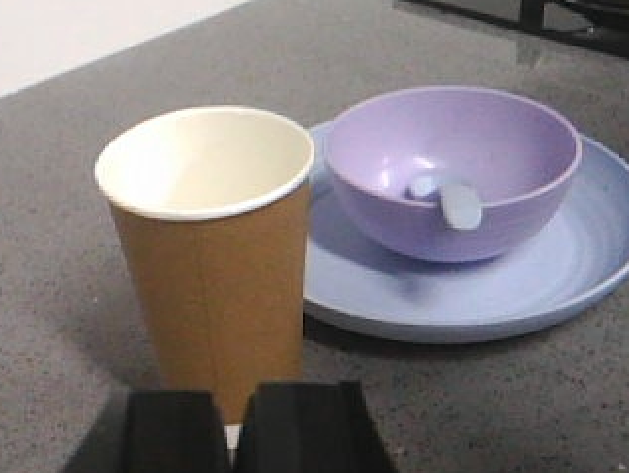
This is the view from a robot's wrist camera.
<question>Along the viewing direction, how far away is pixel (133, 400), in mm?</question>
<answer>Roughly 115 millimeters.</answer>
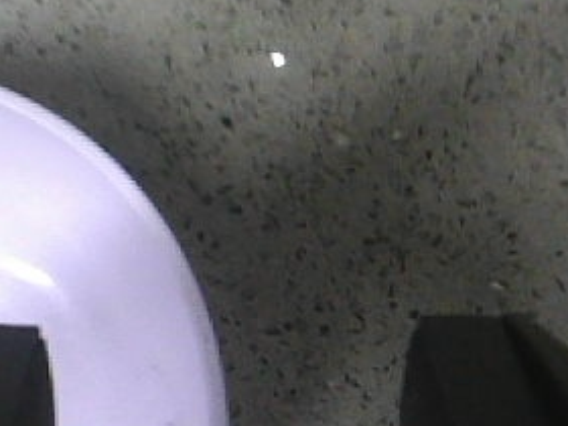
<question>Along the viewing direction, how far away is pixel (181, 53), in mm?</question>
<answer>Roughly 235 millimeters.</answer>
